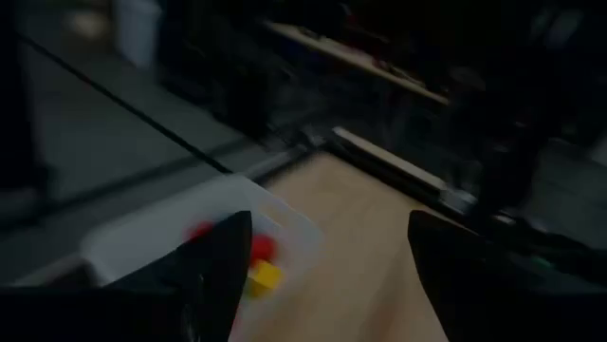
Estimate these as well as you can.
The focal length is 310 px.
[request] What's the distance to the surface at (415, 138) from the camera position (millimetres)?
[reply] 3022 millimetres
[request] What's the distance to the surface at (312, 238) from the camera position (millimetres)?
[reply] 354 millimetres
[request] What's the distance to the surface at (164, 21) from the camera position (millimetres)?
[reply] 3047 millimetres
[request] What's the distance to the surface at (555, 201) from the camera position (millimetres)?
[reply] 3313 millimetres
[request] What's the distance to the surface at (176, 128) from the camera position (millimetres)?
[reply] 2330 millimetres
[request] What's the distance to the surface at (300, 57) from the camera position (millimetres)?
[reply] 3454 millimetres
